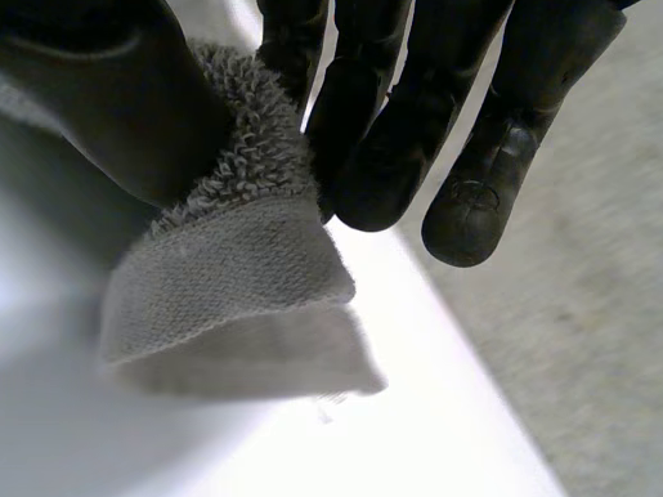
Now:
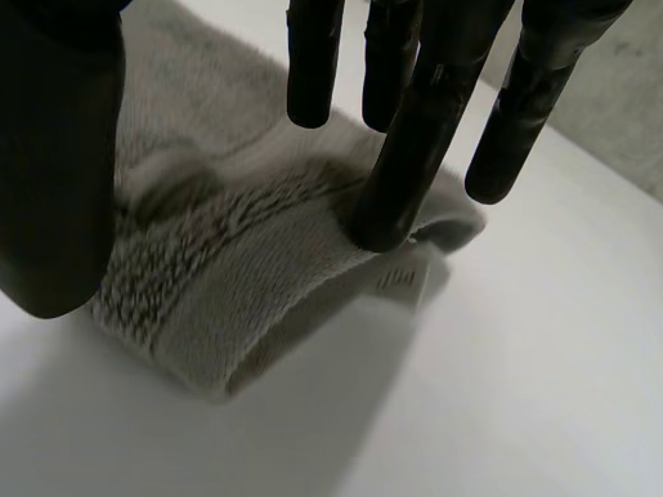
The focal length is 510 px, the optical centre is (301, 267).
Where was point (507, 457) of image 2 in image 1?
out of view
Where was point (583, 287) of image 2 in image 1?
out of view
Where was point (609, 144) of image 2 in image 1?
[525, 399]
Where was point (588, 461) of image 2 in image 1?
out of view
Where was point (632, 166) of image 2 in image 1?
[539, 429]
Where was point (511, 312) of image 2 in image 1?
out of view
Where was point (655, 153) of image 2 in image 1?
[563, 427]
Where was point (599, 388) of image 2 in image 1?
out of view
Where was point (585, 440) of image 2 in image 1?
out of view
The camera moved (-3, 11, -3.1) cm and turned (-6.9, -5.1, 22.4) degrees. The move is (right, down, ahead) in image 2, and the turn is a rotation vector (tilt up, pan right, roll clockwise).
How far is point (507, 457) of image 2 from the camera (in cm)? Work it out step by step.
Same point in image 1: out of view, so can't triangulate
Depth by eye ~ 18.1 cm
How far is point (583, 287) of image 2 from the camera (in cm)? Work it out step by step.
Same point in image 1: out of view, so can't triangulate
Depth by eye ~ 30.0 cm
